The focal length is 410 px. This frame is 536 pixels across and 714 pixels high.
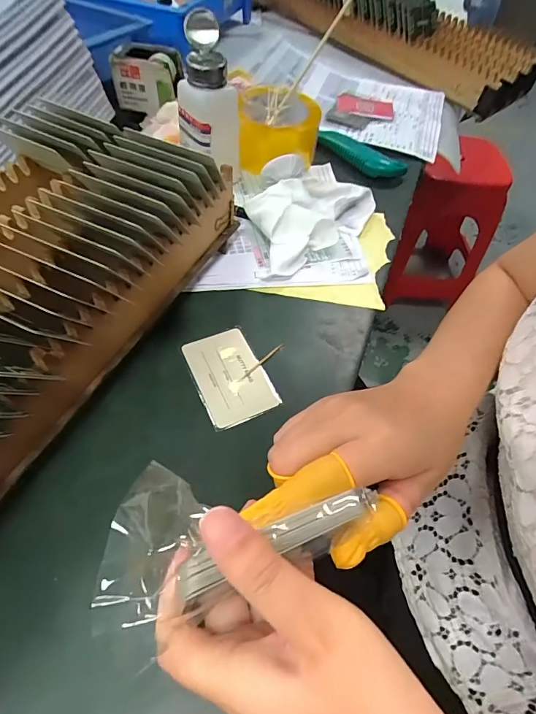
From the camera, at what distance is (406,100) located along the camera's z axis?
62.9 centimetres

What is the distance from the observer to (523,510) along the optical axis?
0.757 ft

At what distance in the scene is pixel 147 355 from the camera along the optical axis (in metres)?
0.339

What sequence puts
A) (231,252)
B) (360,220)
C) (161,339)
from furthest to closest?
(360,220), (231,252), (161,339)

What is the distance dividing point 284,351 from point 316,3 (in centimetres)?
74.9

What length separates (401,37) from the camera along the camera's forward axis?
0.661 metres

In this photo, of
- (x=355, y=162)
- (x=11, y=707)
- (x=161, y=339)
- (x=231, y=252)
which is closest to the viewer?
(x=11, y=707)

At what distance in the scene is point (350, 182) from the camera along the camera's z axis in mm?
484

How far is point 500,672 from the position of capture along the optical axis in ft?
0.967

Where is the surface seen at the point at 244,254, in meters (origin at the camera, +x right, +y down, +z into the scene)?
(-0.024, -0.106, 0.418)

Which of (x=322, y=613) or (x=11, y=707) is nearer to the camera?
(x=322, y=613)

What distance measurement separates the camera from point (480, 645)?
0.304 meters

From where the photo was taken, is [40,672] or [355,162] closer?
[40,672]

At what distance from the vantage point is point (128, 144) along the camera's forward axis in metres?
0.321

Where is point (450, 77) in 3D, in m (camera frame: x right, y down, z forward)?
(0.285, -0.437, 0.634)

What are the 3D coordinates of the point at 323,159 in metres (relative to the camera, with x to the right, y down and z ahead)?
(0.071, -0.252, 0.519)

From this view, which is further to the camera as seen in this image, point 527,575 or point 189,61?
point 189,61

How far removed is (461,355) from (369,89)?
0.550 meters

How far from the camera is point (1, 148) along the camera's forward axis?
1.184ft

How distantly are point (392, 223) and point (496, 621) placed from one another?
1.282ft

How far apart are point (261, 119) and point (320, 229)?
20.6 centimetres

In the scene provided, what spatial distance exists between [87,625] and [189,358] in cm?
19.1

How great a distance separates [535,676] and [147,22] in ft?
2.543
